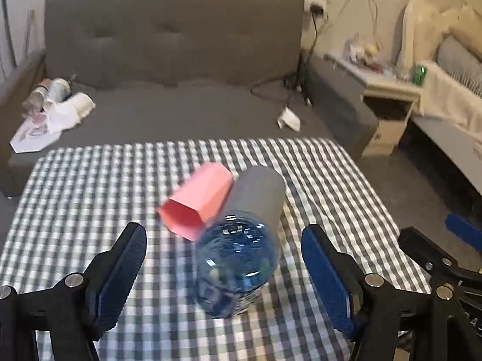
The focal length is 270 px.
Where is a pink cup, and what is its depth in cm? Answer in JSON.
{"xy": [199, 204], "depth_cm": 29.0}
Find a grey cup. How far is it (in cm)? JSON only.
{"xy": [259, 195], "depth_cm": 29.9}
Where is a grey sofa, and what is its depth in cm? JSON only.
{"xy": [168, 66], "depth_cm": 106.2}
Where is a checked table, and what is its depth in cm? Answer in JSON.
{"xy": [95, 191], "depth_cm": 35.9}
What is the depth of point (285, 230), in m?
0.337
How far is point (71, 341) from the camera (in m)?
0.046
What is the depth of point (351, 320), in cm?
5.9
